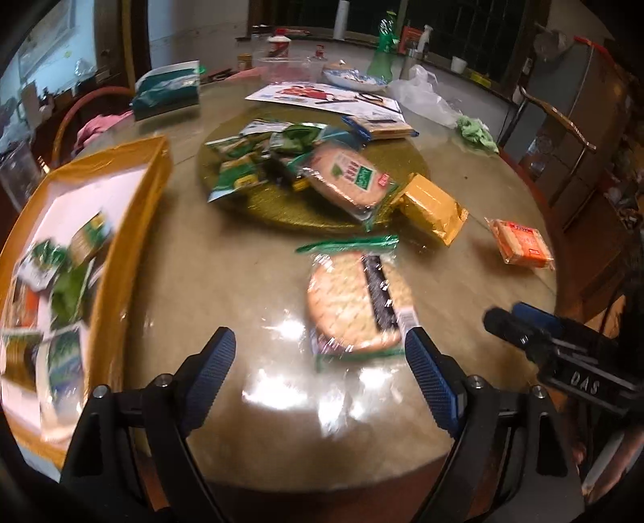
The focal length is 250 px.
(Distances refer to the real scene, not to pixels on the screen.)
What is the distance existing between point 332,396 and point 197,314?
12.1 cm

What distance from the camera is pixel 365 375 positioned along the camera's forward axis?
0.17 meters

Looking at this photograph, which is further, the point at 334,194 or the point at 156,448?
the point at 334,194

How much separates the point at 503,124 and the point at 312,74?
1.53 meters

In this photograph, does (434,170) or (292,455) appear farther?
(434,170)

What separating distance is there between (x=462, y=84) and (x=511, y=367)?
1675 mm

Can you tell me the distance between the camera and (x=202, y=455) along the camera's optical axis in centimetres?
11.8

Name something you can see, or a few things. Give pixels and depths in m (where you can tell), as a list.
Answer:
- yellow bag (432,207): 0.210 m
- plate (353,78)
- orange pack (520,241): 0.217 m
- yellow box (133,226): 0.148 m
- teal tissue box (167,89): 0.307 m
- plastic bag (422,97): 0.425 m

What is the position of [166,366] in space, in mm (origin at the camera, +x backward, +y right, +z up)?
(-151, -116, -77)

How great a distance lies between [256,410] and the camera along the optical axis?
145 millimetres

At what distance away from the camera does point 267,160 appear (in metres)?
0.23

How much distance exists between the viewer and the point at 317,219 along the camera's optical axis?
0.740 ft

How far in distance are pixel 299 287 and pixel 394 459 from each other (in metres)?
0.16

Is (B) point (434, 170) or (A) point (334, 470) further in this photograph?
(B) point (434, 170)

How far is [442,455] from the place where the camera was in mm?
131

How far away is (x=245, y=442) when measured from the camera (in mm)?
130

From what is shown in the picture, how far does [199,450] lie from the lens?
0.12 metres

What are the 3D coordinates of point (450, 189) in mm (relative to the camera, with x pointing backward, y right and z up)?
(-322, 196, 114)
